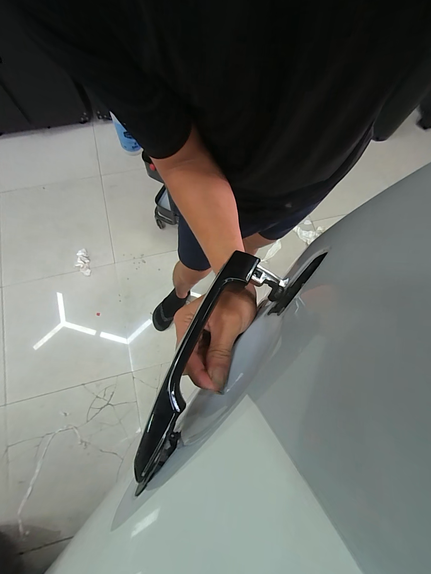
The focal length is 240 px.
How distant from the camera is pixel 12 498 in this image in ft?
3.443

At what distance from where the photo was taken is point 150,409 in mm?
1159

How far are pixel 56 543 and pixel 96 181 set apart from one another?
5.957 feet

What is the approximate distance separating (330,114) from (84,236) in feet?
4.756

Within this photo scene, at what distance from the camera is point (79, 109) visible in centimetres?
146.2

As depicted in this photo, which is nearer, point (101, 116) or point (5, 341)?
point (5, 341)

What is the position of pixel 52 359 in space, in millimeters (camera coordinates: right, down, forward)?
(-849, 377, 1242)

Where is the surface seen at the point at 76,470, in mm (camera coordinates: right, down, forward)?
(-636, 836, 1085)

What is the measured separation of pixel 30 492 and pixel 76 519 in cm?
24.1

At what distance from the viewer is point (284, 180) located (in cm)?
38.2

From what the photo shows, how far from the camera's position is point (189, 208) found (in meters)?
0.349

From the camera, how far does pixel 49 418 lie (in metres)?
1.139

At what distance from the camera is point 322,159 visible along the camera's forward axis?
0.338 metres

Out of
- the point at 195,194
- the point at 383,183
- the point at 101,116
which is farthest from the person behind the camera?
the point at 383,183

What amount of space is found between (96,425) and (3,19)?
1821 mm

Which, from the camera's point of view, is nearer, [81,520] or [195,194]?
[195,194]

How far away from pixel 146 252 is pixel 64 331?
1.985ft

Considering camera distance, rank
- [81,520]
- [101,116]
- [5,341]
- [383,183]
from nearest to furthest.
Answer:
[81,520]
[5,341]
[101,116]
[383,183]

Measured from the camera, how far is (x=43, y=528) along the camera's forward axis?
1025mm

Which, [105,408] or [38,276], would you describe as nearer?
[105,408]

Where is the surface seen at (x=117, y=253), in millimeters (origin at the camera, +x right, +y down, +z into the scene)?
(-567, -192, 1371)

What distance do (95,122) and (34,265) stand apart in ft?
3.316

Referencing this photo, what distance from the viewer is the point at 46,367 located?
1.217 m
